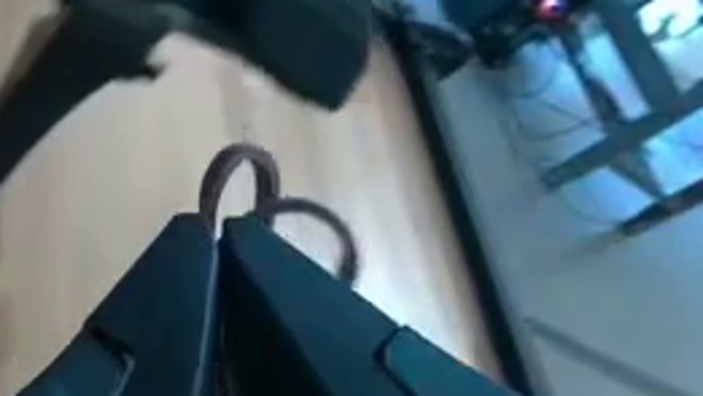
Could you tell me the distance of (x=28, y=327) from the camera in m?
0.312

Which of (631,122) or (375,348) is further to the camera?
(631,122)

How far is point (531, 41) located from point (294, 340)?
387.0cm

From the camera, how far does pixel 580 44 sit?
12.334ft

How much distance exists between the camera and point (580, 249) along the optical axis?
3346 mm

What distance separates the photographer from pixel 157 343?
2.81 inches

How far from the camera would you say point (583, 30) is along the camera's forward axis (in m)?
3.759

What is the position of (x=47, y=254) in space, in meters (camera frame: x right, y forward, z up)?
(-0.120, 0.335, -0.023)

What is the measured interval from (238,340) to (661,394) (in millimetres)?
3245

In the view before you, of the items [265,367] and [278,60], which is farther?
[278,60]

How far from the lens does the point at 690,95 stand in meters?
3.447

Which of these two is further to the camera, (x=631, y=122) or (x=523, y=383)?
(x=631, y=122)

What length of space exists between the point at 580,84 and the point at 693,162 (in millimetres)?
512

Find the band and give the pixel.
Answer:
(235, 184)

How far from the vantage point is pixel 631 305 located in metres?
3.367

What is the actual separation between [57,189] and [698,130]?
374.2 cm

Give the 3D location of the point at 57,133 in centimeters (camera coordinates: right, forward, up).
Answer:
(-13.0, 37.5, 2.8)

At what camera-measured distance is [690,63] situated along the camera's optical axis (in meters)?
3.509
